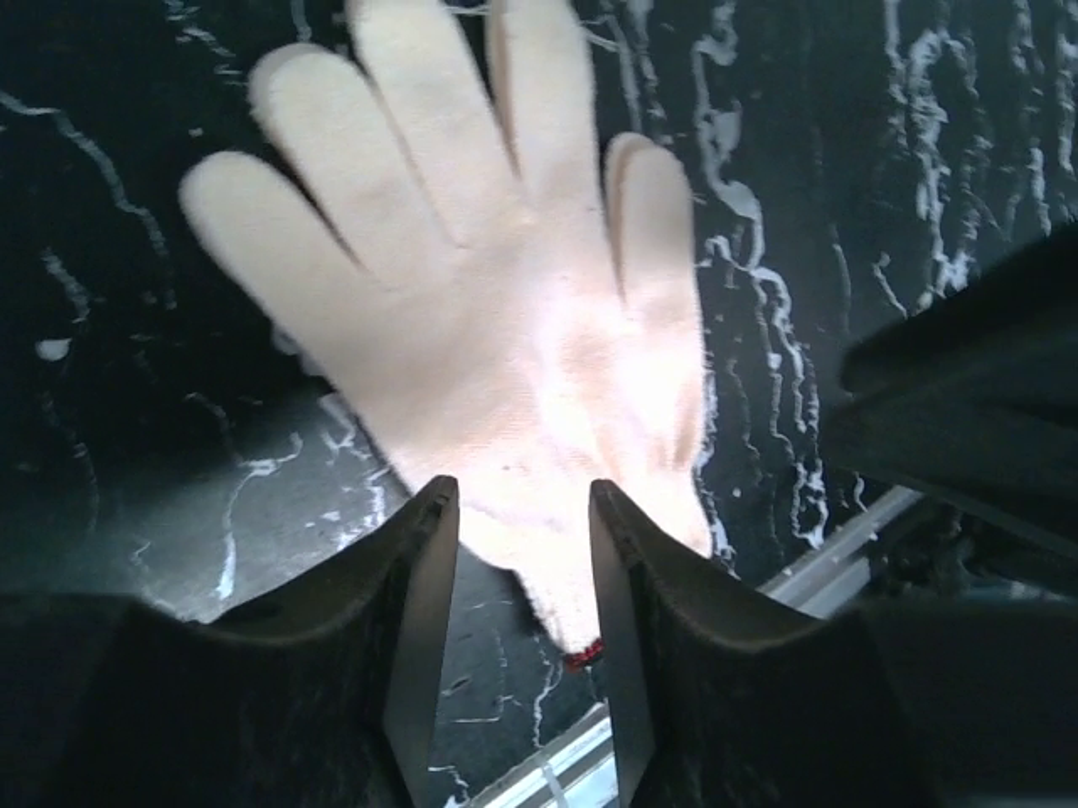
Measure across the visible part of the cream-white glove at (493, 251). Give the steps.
Real span ~ 18.3 cm
Opposite edges: (321, 49), (693, 484)
Apparent span = sqrt((693 - 321)**2 + (484 - 49)**2) = 572 px
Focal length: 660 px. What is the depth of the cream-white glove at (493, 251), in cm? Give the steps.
Distance from the camera = focal length * real span / apparent span = 660 * 18.3 / 572 = 21.1 cm
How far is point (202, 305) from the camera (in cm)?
17.3
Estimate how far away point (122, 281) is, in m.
0.163
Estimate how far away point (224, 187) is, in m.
0.166
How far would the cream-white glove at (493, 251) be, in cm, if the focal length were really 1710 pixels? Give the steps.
Distance from the camera = focal length * real span / apparent span = 1710 * 18.3 / 572 = 54.7 cm
